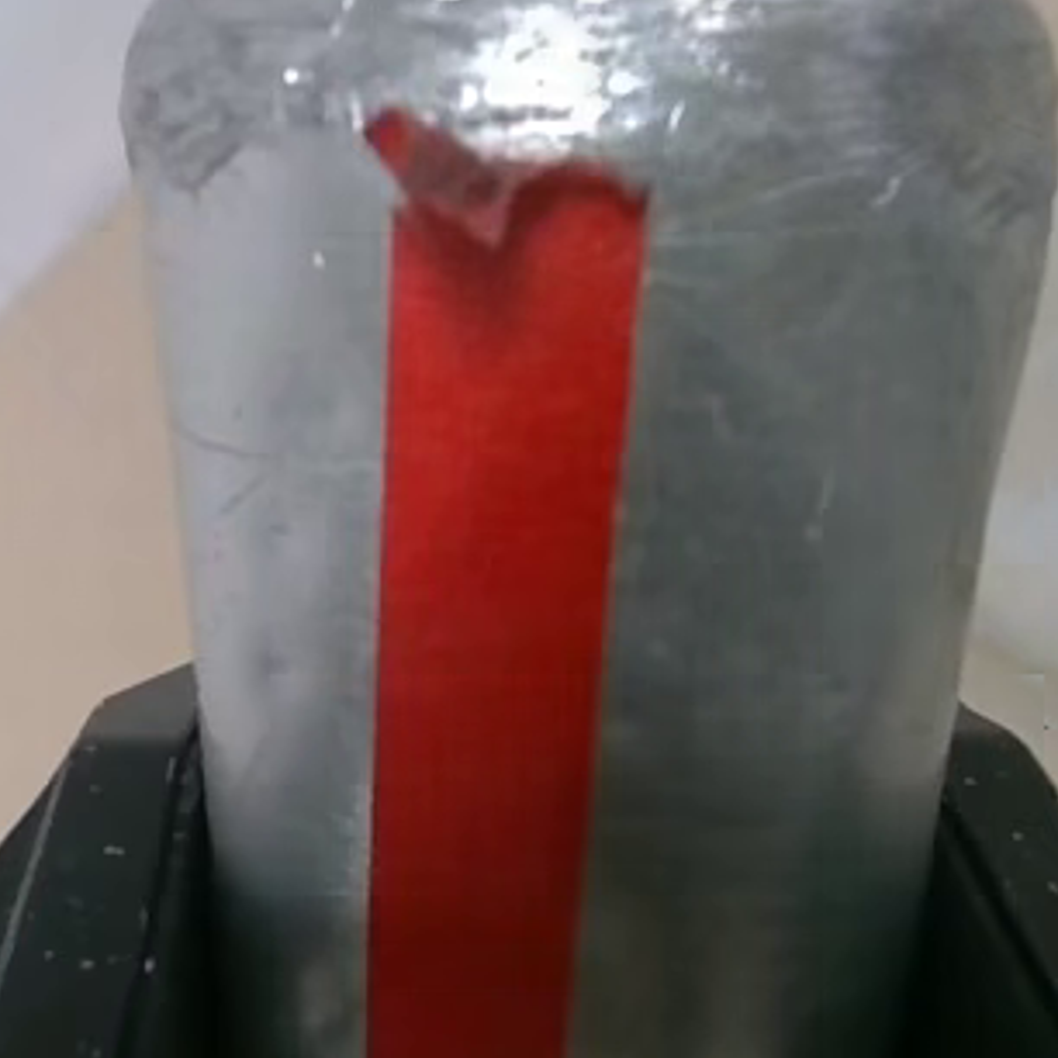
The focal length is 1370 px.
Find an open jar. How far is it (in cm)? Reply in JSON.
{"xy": [586, 482], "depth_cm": 5.6}
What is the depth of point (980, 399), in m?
0.06
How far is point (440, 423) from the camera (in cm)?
5.6
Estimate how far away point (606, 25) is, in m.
0.05
